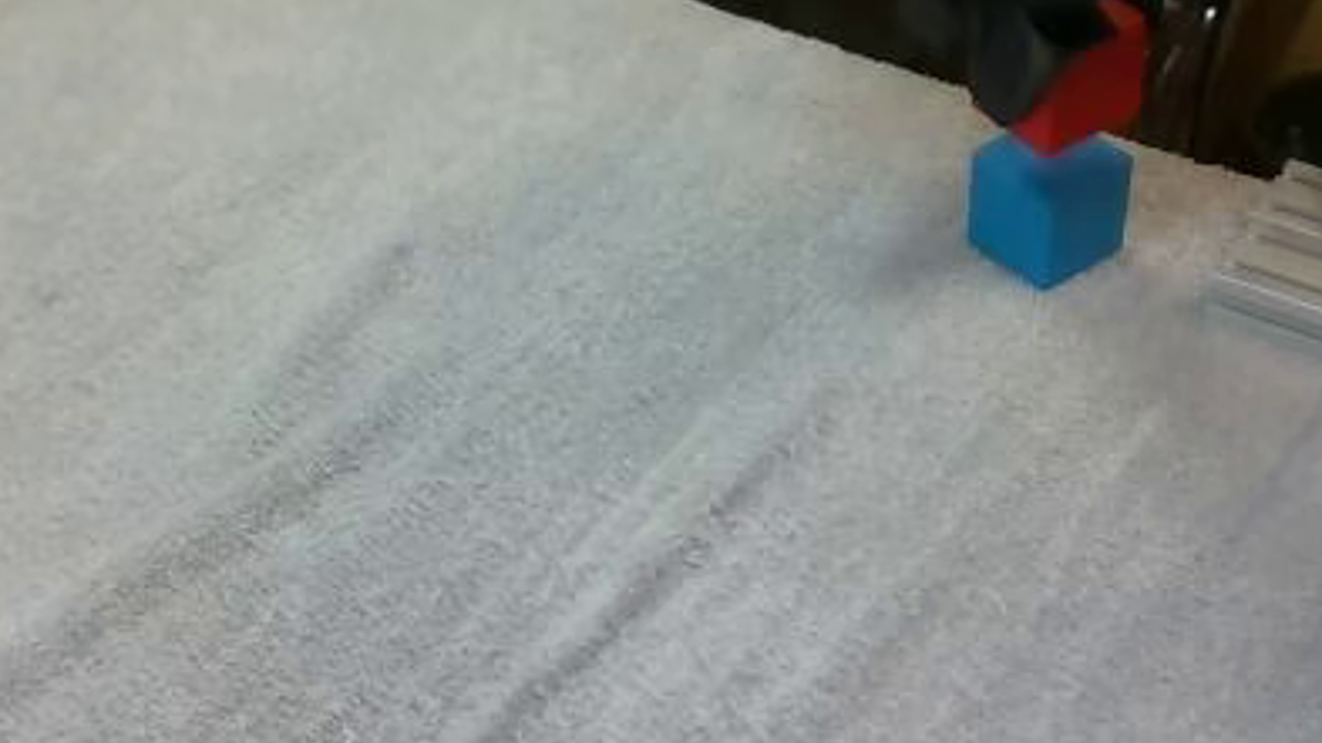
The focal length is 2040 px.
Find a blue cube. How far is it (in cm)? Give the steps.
Position in the image: (1047, 216)
Edge pixels: (966, 209), (1124, 215)
Apparent span = sqrt((1124 - 966)^2 + (215 - 209)^2) = 158 px
True span: about 5.5 cm
Distance = focal length * true span / apparent span = 2040 * 5.5 / 158 = 71.0 cm
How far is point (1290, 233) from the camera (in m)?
0.713
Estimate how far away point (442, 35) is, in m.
0.885
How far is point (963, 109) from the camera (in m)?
0.823
